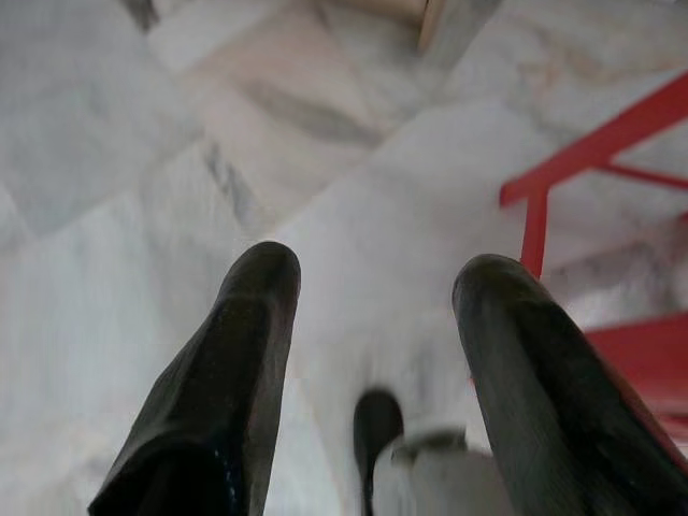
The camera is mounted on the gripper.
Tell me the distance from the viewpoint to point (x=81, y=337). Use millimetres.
647
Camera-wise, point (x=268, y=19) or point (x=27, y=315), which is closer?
point (x=27, y=315)
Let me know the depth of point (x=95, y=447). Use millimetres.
615
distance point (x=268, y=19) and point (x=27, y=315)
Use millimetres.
654
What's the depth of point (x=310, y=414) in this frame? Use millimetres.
620
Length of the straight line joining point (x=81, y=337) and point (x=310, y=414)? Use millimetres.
360
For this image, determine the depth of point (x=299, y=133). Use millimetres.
730
